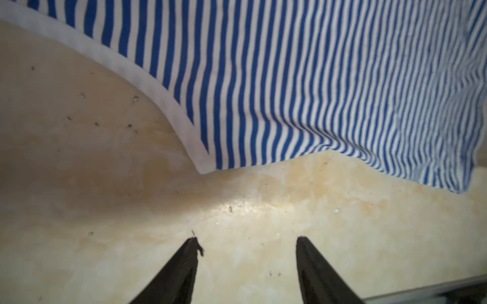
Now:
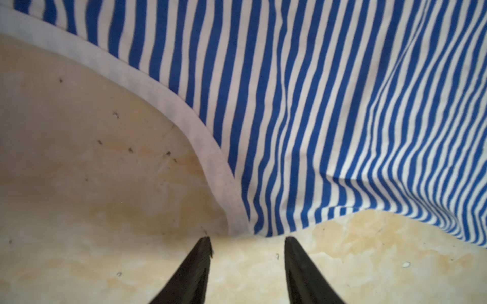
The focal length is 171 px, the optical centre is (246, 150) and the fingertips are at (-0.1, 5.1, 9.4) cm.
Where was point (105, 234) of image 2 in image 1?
[76, 198]
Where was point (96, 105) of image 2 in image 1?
[65, 88]
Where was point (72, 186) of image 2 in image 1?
[44, 156]
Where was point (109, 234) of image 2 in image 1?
[80, 197]
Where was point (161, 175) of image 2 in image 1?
[124, 144]
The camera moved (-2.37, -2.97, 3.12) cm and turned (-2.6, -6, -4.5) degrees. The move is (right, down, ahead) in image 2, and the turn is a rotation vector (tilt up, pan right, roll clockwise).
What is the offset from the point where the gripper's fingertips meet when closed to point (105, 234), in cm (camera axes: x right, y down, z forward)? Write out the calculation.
Match in image 1: (76, 198)
Lens distortion: small
With the camera's turn undone = (76, 198) rotated by (2.6, 6, 4.5) degrees = (107, 174)
Disparity in y = 174 - 234 = -60 px
Pixels from centre = 174 - 150 = 24 px
Depth = (focal length * move down - pixels from centre * move ahead) / disparity = (171 * (-2.97) - 24 * 3.12) / (-60) = (-507.87 - 74.88) / (-60) = -582.75 / (-60) = 9.7 cm
Right of the camera ≈ -8.0 cm
Down from the camera ≈ 4.5 cm
Offset = (right, down, depth) - fingertips = (-8.0, 4.5, 9.7) - (-0.1, 5.1, 9.4) = (-7.9, -0.6, 0.3) cm
Between the fingers? no
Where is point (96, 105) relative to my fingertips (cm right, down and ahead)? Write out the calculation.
Match in image 1: (65, 88)
Lens distortion: small
With the camera's turn undone = (65, 88) rotated by (2.6, 6, 4.5) degrees = (102, 73)
Disparity in y = 73 - 105 = -32 px
Pixels from centre = 73 - 150 = -77 px
Depth = (focal length * move down - pixels from centre * move ahead) / disparity = (171 * (-2.97) - (-77) * 3.12) / (-32) = (-507.87 - (-240.24)) / (-32) = -267.63 / (-32) = 8.4 cm
Right of the camera = (x - centre x) * depth / focal length = (96 - 246) * 8.4 / 171 = -7.4 cm
Down from the camera = (y - centre y) * depth / focal length = (105 - 150) * 8.4 / 171 = -2.2 cm
Offset = (right, down, depth) - fingertips = (-7.4, -2.2, 8.4) - (-0.1, 5.1, 9.4) = (-7.3, -7.3, -1.0) cm
Between the fingers? no
